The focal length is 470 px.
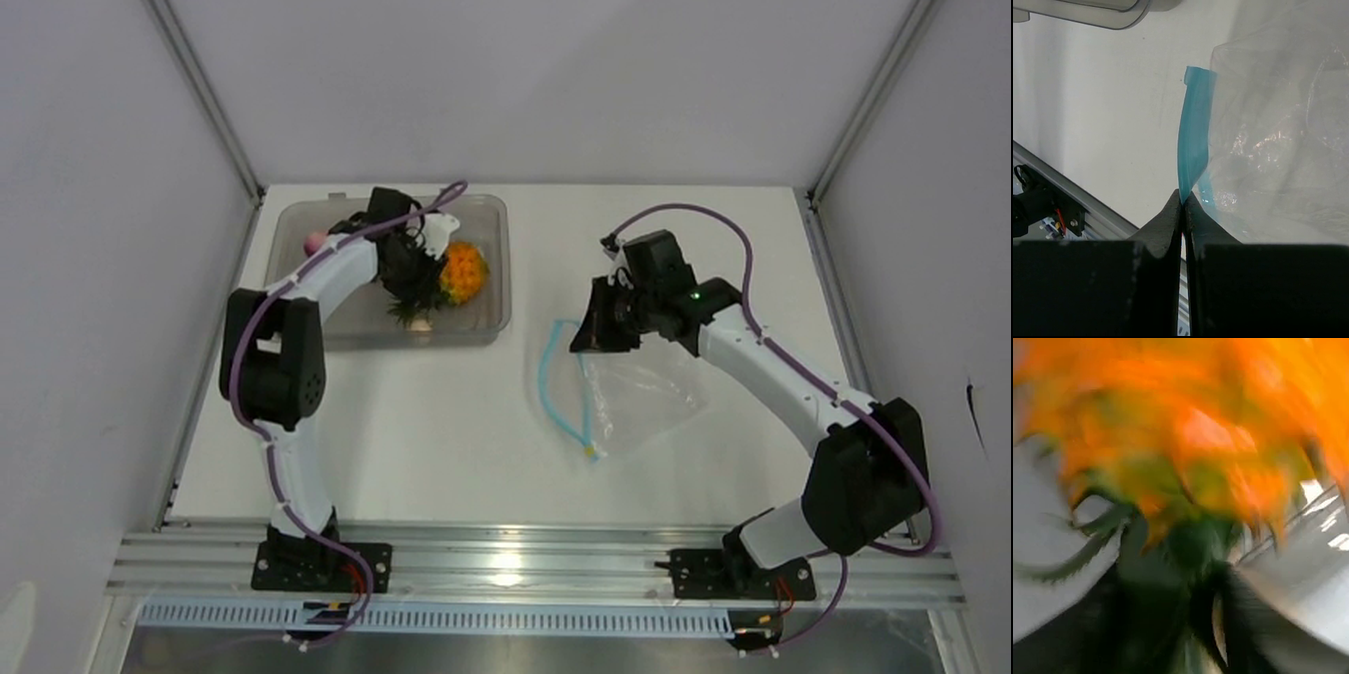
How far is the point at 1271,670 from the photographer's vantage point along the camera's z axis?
71 mm

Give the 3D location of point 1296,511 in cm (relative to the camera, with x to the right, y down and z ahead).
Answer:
(4.5, 0.2, 18.4)

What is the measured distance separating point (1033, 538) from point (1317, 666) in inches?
5.71

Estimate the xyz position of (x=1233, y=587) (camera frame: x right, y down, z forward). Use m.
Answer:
(0.014, 0.021, 0.122)

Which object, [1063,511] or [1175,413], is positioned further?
[1063,511]

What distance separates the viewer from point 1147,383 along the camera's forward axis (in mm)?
108

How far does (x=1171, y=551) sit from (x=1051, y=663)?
0.062 meters

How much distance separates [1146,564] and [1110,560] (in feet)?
0.207

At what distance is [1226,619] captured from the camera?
0.129 meters

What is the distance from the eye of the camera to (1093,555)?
0.628ft

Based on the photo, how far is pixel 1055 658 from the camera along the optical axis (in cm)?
7.5

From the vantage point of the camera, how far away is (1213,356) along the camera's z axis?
10.7 cm

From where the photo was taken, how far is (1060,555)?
19.2 cm

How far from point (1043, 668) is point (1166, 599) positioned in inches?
2.60

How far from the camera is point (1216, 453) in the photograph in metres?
0.114

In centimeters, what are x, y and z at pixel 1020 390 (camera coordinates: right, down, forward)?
(-6.0, -4.4, 17.3)

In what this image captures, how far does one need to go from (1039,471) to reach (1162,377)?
9.2 centimetres

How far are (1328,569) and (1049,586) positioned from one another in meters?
0.117

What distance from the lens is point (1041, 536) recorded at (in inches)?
7.46
